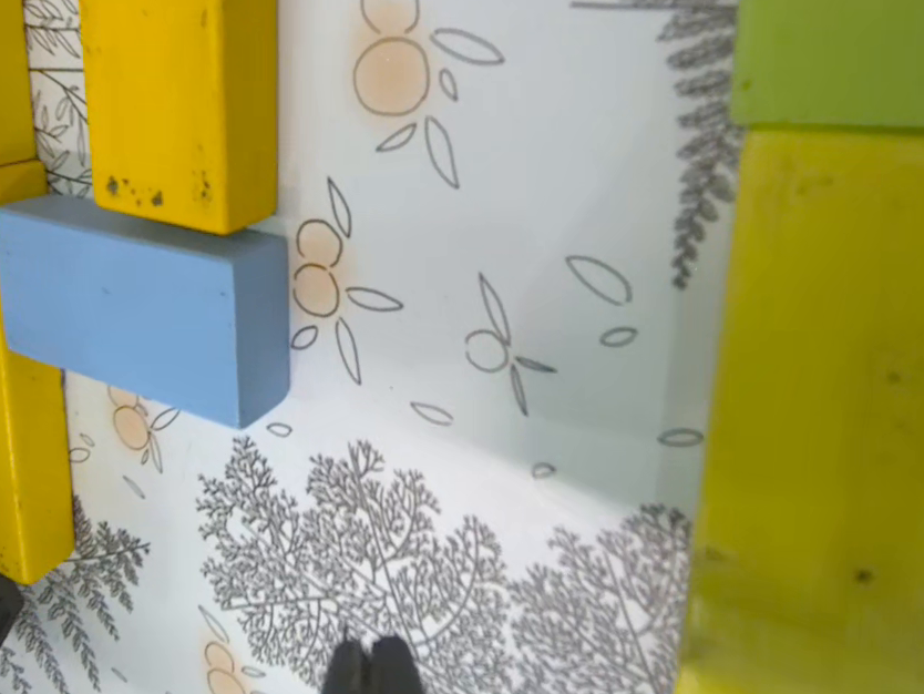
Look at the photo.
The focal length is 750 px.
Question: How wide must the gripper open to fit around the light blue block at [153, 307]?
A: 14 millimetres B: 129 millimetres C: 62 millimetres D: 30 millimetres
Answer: D: 30 millimetres

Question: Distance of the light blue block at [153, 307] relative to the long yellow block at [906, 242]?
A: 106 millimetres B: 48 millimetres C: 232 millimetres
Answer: A: 106 millimetres

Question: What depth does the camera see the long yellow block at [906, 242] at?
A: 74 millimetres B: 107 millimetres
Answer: A: 74 millimetres

